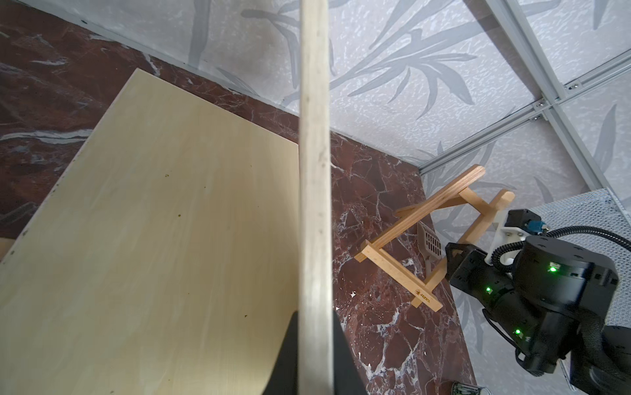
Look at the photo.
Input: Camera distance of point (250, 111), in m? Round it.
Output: About 0.48 metres.
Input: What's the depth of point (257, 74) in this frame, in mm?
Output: About 485 millimetres.
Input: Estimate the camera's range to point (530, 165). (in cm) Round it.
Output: About 63 centimetres.
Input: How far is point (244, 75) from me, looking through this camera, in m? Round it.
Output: About 0.48 metres.
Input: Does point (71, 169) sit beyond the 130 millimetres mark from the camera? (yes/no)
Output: Yes.
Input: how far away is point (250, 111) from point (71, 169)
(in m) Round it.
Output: About 0.31 metres.
